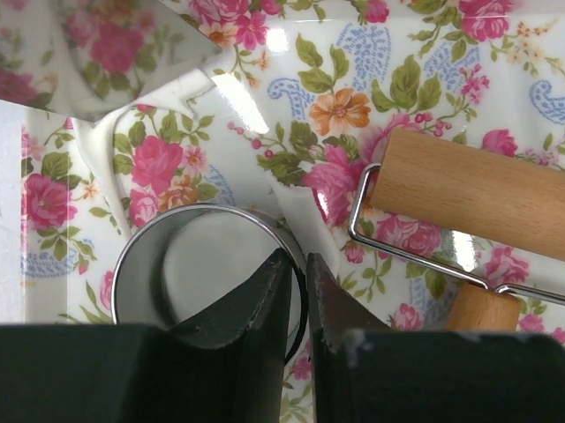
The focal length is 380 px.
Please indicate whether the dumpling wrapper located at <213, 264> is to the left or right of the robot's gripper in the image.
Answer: left
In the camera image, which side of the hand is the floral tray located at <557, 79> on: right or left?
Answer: right
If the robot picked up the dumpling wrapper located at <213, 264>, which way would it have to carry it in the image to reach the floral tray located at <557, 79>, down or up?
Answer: up
